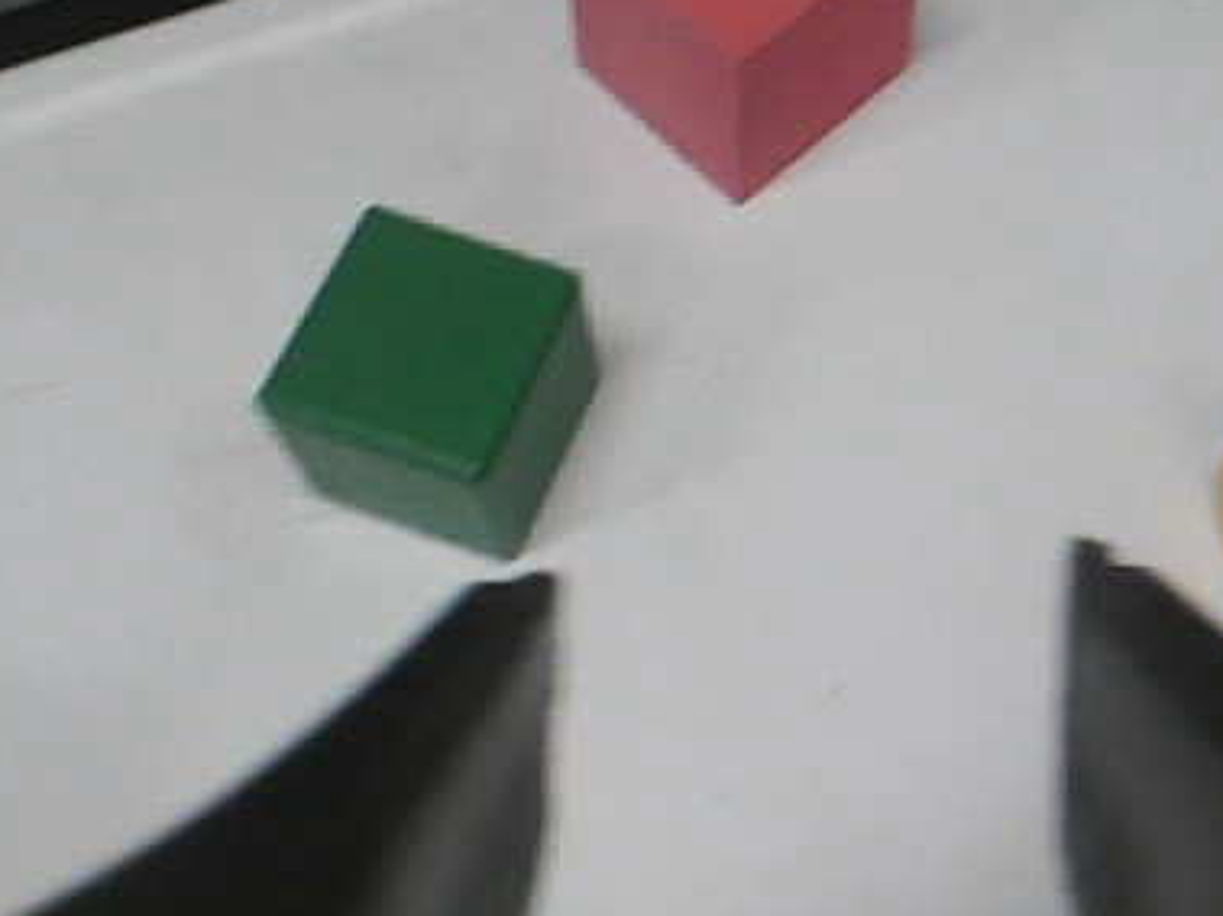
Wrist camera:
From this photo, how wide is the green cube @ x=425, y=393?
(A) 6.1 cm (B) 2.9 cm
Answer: A
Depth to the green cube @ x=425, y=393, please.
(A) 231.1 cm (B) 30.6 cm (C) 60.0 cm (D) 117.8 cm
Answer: B
